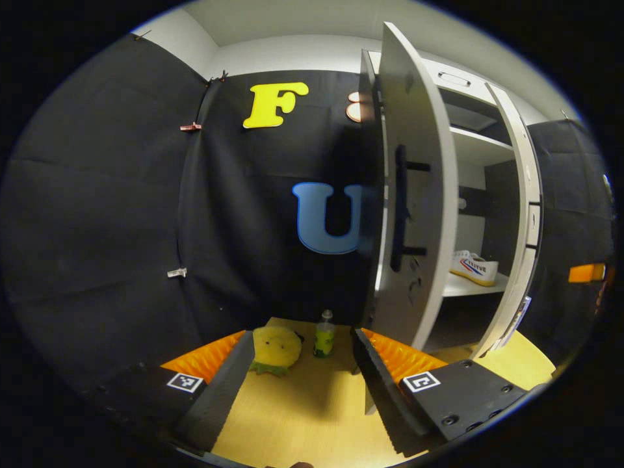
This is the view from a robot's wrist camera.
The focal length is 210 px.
Operator: the white shoe at (474, 268) further than 0.2 m from cam
(yes/no)
Robot: yes
Operator: distance the spot at pixel (297, 294) and the spot at pixel (429, 342)
Give it in m. No need to be exact.
Robot: 0.57
Operator: I wonder if the spot at pixel (257, 100) is further away from the camera than the plush toy at (275, 350). (yes/no)
Robot: yes
